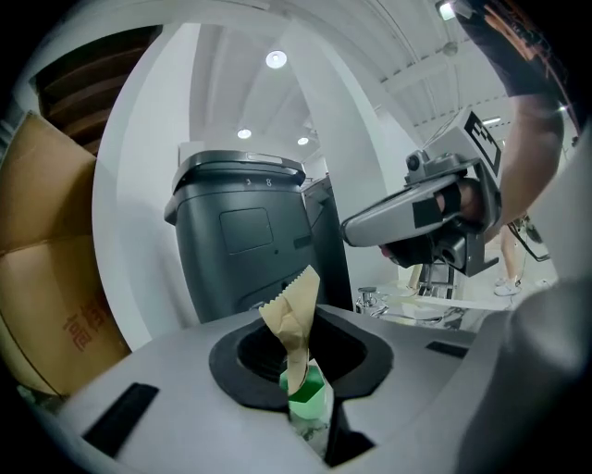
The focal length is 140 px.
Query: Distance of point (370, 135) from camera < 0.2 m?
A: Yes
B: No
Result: B
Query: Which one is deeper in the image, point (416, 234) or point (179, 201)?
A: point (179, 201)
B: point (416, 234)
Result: A
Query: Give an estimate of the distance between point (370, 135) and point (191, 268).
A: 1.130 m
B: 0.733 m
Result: B
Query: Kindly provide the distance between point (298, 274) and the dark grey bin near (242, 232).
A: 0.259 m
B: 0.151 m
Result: A
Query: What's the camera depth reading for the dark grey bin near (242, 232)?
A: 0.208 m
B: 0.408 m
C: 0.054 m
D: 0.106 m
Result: B
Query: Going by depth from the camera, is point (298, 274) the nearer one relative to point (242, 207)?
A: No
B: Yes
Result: A
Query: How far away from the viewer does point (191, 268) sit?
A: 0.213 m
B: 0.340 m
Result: B
